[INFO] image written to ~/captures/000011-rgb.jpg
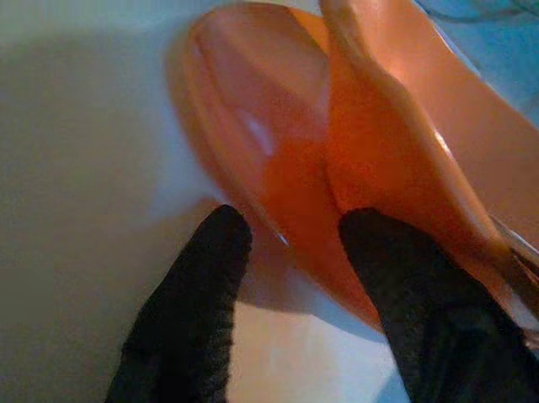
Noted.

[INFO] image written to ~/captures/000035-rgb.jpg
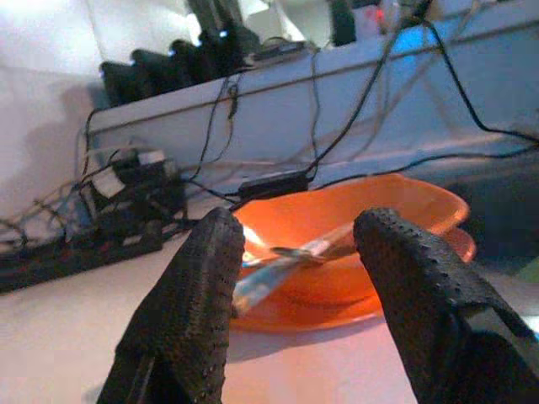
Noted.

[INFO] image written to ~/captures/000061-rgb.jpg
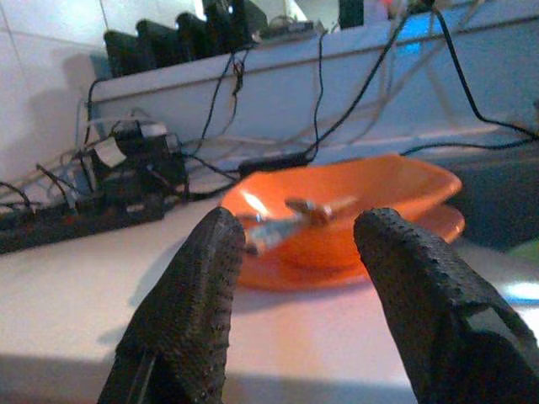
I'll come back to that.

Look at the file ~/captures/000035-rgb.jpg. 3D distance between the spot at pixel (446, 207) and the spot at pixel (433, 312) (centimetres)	20.7
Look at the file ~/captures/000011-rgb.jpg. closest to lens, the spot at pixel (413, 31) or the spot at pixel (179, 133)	spot at pixel (179, 133)
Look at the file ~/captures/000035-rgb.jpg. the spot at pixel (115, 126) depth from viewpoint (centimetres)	76.1
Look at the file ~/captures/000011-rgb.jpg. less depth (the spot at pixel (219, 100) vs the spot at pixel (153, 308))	spot at pixel (153, 308)
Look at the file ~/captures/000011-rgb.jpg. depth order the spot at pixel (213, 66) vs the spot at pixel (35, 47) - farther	spot at pixel (213, 66)
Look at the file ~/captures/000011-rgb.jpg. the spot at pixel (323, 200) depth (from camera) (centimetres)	13.0
